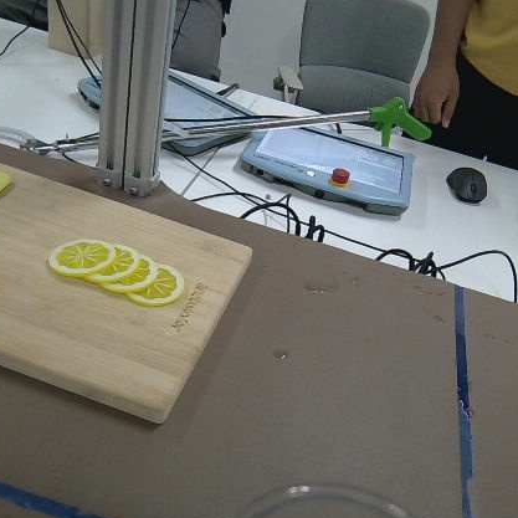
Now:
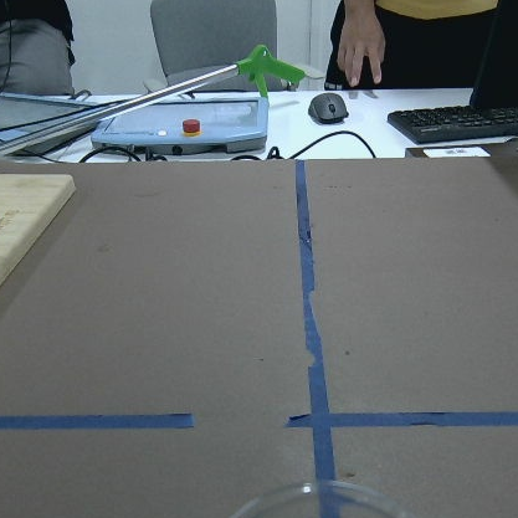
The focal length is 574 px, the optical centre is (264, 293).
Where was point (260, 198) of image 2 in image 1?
[421, 329]
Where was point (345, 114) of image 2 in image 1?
[484, 197]
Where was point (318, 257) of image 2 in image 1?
[476, 432]
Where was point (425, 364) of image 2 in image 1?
out of view
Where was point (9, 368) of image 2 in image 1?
[203, 490]
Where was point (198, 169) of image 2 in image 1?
[363, 268]
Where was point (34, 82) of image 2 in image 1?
[186, 55]
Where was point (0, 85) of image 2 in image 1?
hidden
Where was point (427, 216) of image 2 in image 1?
out of view
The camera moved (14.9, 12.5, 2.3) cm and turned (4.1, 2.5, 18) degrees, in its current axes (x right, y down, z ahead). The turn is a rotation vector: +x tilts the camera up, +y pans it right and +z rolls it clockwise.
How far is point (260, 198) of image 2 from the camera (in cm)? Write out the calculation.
Same point in image 1: (421, 329)
Lens distortion: small
With the camera's turn undone = (421, 329) rotated by (-4.1, -2.5, -18) degrees = (405, 323)
Shift in x = 405 − 260 = 145 px
Pixels from centre = 405 − 264 = 141 px
Depth = (focal length × move right − pixels from centre × move ahead) ÷ shift = (574 × 14.9 − 141 × 2.3) ÷ 145 = (8552.6 − 324.3) ÷ 145 = 8228.3 ÷ 145 = 56.7 cm
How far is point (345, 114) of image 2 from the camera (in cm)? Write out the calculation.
Same point in image 1: (484, 197)
Lens distortion: small
With the camera's turn undone = (484, 197) rotated by (-4.1, -2.5, -18) degrees = (421, 182)
Shift in x = 421 − 345 = 76 px
Pixels from centre = 421 − 264 = 157 px
Depth = (focal length × move right − pixels from centre × move ahead) ÷ shift = (574 × 14.9 − 157 × 2.3) ÷ 76 = (8552.6 − 361.1) ÷ 76 = 8191.5 ÷ 76 = 107.8 cm
